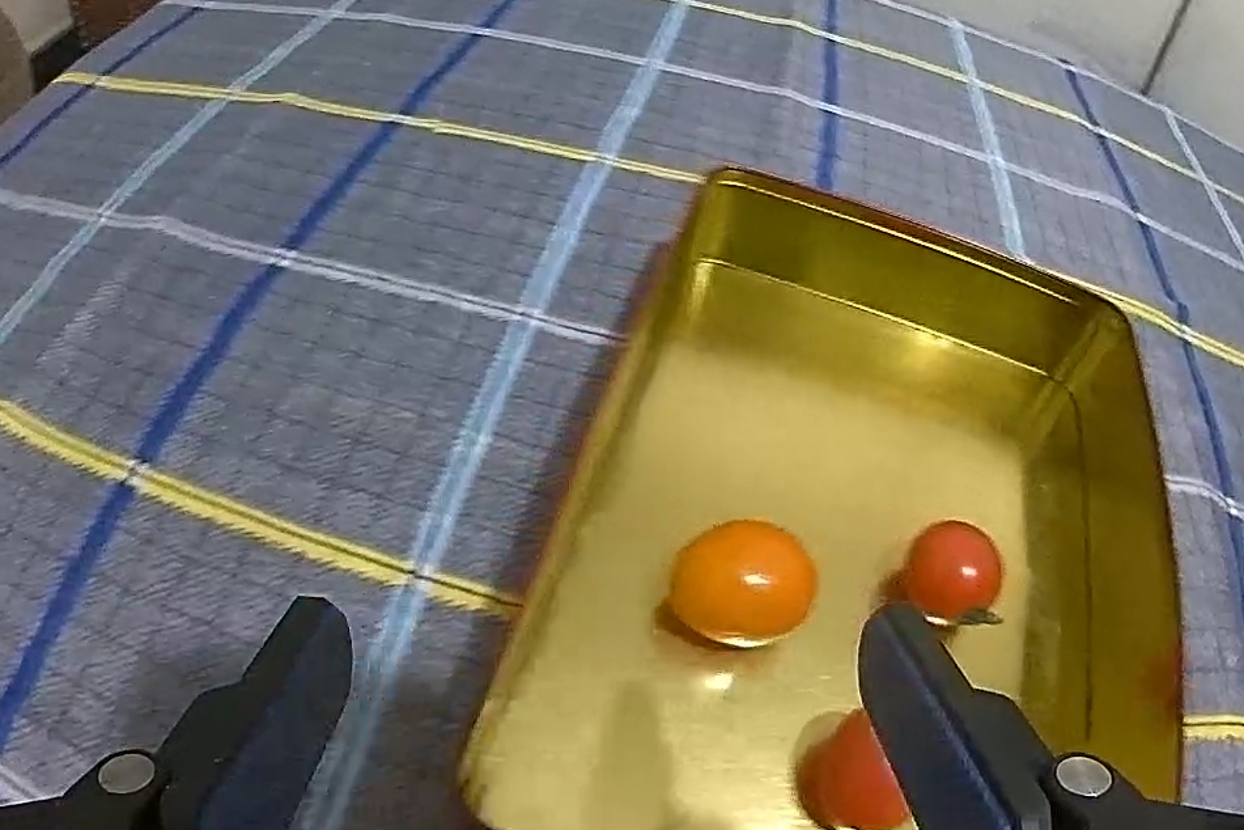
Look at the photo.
Prompt: how wide is the orange fruit, more than 0.027 m?
Response: yes

Prompt: Please report the distance between the lens and the gold-lined red tin. A rough figure will do.
Response: 0.24 m

Prompt: What is the distance between the camera and the orange fruit? A rough figure will do.
Response: 0.20 m

